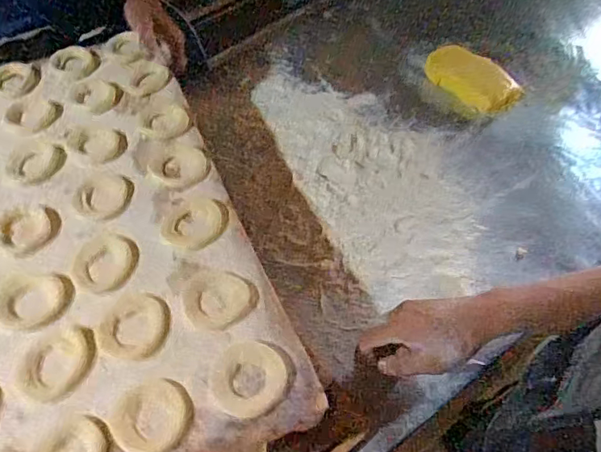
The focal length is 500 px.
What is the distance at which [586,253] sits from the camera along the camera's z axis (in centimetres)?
62.0

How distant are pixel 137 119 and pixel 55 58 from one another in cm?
17.2

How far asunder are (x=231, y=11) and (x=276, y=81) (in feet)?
0.460

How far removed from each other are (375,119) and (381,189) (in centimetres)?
13.4

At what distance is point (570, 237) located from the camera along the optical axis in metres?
0.637

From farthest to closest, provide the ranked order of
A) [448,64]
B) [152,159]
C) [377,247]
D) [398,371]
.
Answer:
[448,64]
[377,247]
[152,159]
[398,371]

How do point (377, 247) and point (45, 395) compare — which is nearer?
point (45, 395)

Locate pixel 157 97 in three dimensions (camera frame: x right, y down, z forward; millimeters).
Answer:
(-187, -169, 652)

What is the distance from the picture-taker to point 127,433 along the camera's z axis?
16.40 inches

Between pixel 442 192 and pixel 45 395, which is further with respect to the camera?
pixel 442 192

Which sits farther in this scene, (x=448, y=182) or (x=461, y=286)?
(x=448, y=182)

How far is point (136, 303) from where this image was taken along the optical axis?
0.485 meters

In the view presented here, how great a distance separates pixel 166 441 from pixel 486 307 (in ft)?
1.036

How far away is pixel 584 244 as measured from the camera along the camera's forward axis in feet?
2.064

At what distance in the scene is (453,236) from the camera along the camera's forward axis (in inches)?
25.69

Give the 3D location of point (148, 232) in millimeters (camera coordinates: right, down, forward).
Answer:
(-165, 7, 537)

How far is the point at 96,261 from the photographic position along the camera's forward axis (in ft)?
1.688

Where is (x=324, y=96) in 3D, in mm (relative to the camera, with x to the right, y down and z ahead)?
(39, -208, 801)

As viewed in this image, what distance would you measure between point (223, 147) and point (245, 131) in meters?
0.051

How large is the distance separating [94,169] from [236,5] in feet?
1.339

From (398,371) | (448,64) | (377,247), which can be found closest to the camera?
(398,371)

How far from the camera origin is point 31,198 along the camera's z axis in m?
0.562

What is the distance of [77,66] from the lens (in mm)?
690
